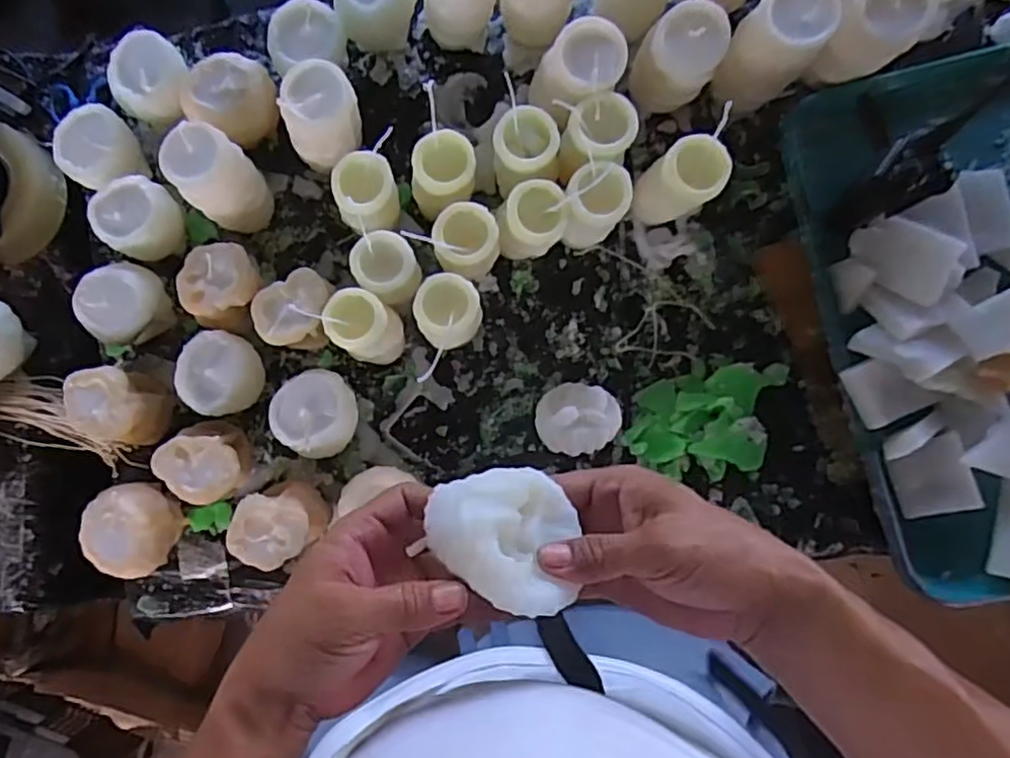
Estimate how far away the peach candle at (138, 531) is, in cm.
63.1
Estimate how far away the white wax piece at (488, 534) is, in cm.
36.7
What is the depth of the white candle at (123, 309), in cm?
64.1
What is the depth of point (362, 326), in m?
0.579
